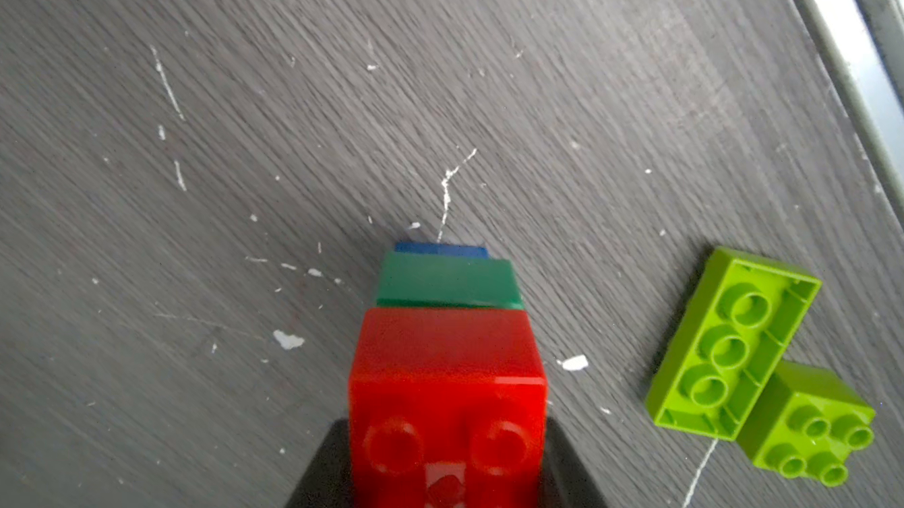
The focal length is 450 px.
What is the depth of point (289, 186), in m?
0.147
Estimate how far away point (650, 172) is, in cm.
14.8
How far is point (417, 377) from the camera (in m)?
0.069
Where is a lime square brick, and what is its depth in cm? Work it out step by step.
Pixel: (808, 423)
Opposite edges: (783, 475), (839, 378)
Span in the image = √((839 − 783)² + (475 − 378)²) = 112 px
Actual span ≈ 3.9 cm
Distance from the camera = focal length × actual span ÷ span in the image = 450 × 3.9 ÷ 112 = 15.7 cm
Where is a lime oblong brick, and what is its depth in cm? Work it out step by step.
Pixel: (754, 294)
Opposite edges: (680, 322), (774, 369)
Span in the image = √((774 − 680)² + (369 − 322)²) = 105 px
Actual span ≈ 3.6 cm
Distance from the camera = focal length × actual span ÷ span in the image = 450 × 3.6 ÷ 105 = 15.4 cm
